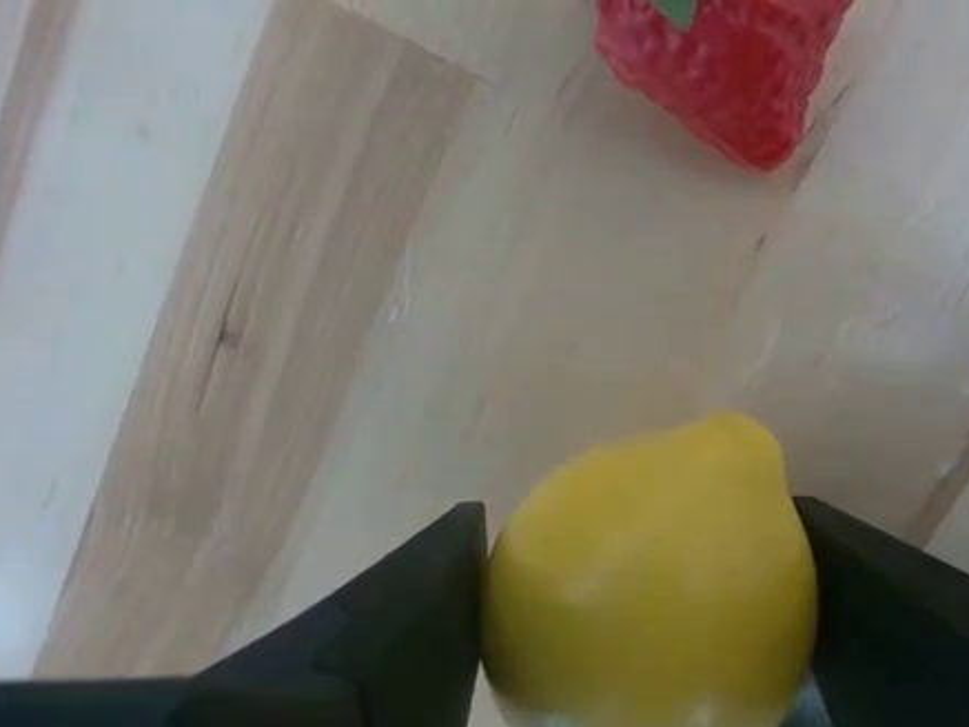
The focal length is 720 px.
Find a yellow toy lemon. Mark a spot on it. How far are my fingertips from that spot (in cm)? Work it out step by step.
Where the fingertips would meet: pixel (638, 524), depth ≈ 10.9 cm
Yellow toy lemon: pixel (657, 599), depth ≈ 8.2 cm
Ahead = object depth - fingertip depth = 8.2 - 10.9 = -2.7 cm
Right of the fingertips ≈ 0.0 cm
Down from the fingertips ≈ 0.4 cm
Distance = √(ahead² + right² + down²) = √((-2.7)² + 0.0² + 0.4²) = 2.7 cm
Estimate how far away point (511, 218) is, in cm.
11.5
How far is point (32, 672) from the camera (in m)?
0.148
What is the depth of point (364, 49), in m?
0.116
